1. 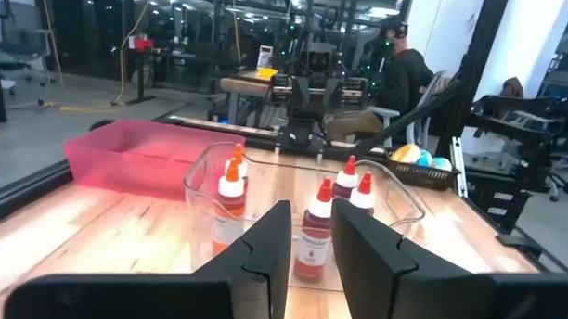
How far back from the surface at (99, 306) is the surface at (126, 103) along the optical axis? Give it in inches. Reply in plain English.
Just about 167.3 inches.
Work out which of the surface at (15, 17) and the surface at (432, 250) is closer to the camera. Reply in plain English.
The surface at (432, 250) sits closer.
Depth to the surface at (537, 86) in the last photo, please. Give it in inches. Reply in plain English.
It's about 158.9 inches away.
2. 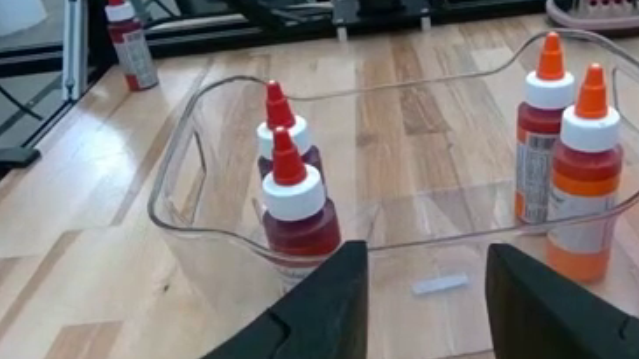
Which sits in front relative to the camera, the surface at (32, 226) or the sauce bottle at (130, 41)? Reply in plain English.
Looks like the surface at (32, 226).
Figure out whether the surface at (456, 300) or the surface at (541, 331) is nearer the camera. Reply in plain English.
The surface at (541, 331) is nearer the lens.
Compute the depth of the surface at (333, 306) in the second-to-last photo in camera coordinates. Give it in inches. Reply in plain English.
Estimated at 12.5 inches.
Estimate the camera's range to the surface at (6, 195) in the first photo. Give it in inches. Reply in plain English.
Estimated at 15.3 inches.
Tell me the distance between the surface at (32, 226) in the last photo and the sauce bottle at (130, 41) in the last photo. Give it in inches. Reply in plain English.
Approximately 10.9 inches.
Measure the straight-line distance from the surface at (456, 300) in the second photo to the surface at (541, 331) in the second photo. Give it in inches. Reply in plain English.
The distance is about 9.9 inches.
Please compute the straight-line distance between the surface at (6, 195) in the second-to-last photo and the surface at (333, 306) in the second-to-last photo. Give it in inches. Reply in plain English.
Best guess: 17.0 inches.
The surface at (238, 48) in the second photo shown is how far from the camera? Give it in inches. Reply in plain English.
About 30.2 inches.
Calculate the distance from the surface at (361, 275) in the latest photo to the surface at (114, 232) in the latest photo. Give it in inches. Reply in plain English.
Around 14.8 inches.
